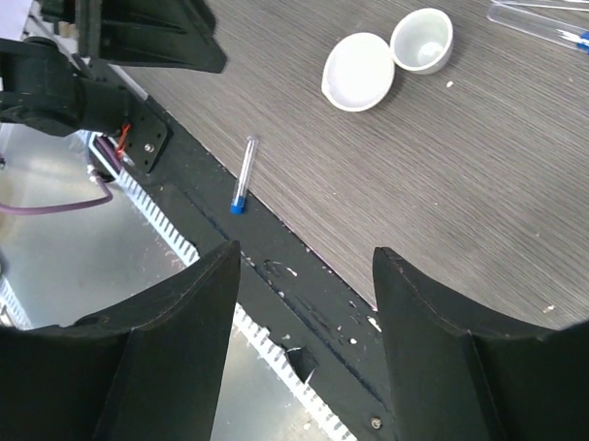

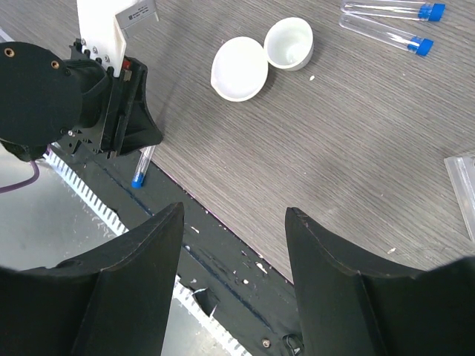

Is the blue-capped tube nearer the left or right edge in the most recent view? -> right
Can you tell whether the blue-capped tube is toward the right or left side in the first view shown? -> right
